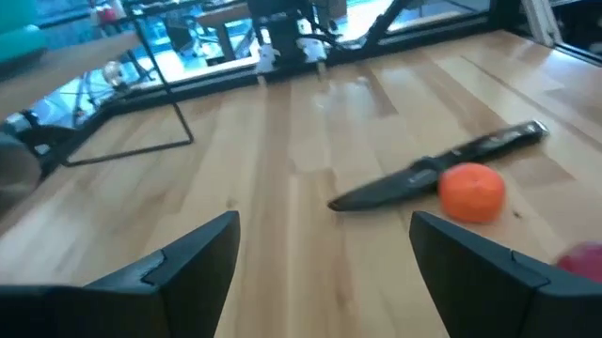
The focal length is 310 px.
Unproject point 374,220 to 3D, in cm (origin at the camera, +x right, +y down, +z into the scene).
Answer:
(5.5, 3.7, 23.5)

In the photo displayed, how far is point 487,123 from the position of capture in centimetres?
30.4

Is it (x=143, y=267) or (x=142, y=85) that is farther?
(x=142, y=85)

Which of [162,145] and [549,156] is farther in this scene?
[162,145]

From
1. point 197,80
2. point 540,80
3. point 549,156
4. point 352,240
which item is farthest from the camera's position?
point 197,80

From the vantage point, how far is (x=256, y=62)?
23.92 inches

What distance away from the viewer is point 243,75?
549 mm

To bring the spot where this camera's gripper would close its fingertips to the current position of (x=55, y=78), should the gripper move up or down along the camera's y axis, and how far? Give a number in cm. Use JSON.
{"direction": "up", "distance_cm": 8.9}

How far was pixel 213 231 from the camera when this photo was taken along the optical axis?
0.086 m

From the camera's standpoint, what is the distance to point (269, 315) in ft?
0.628

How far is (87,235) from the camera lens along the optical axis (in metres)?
0.299

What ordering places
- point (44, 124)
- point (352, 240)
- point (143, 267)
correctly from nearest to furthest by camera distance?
point (143, 267) → point (352, 240) → point (44, 124)

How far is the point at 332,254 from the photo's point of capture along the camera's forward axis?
0.716ft

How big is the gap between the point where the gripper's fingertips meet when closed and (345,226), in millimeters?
131

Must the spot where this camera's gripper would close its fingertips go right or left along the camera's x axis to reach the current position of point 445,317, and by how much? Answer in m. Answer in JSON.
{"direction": "right", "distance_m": 0.030}

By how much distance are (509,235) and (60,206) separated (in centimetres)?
44.9

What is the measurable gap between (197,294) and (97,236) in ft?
0.940

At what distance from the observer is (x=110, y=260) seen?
0.864 feet

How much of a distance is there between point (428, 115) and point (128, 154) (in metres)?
0.401

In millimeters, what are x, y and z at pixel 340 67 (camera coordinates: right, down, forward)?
(64, -183, 528)

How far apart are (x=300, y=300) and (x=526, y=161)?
0.214 m

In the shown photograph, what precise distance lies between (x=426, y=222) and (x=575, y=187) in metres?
0.200

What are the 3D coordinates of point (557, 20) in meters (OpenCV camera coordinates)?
(0.415, -0.249, 0.493)

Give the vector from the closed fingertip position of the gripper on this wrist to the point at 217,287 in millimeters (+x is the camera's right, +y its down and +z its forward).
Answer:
(-34, 13, -25)

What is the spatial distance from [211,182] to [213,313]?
0.838ft

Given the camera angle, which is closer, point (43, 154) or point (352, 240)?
point (352, 240)

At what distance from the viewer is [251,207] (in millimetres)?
280
